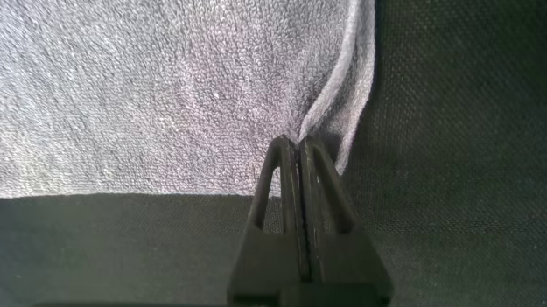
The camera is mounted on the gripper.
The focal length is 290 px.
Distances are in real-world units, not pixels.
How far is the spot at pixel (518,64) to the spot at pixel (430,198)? 6.6 cm
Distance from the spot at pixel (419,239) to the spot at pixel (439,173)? 4.1 cm
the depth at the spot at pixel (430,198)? 13.9 cm
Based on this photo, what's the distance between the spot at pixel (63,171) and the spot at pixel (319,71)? 15.7 cm
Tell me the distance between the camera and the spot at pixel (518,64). 10.5 cm
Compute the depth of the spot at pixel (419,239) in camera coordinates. 15.1 cm
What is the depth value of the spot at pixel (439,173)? 13.1 cm
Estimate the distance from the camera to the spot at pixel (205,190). 15.3 cm
